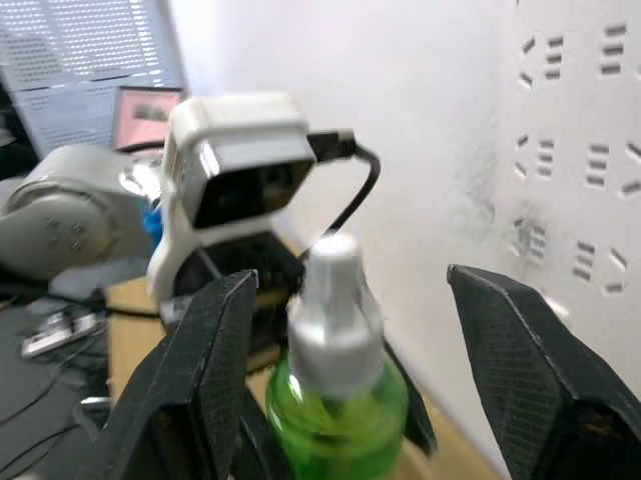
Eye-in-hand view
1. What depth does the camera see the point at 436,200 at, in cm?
Looks like 30.5 centimetres.
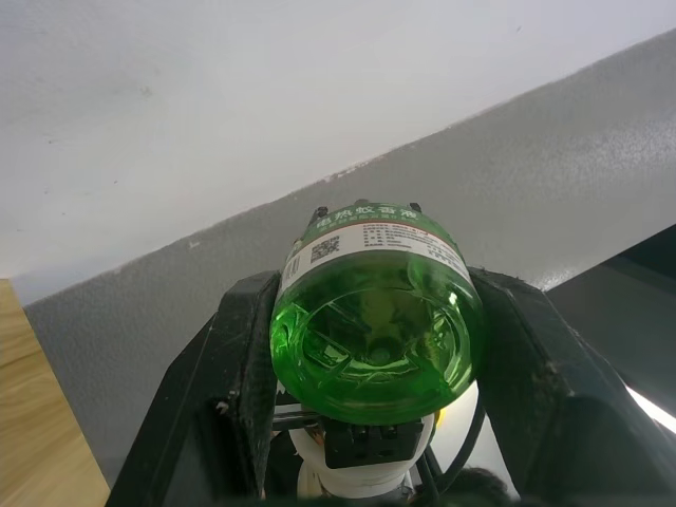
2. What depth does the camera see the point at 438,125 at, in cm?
Looks like 65.1 centimetres.
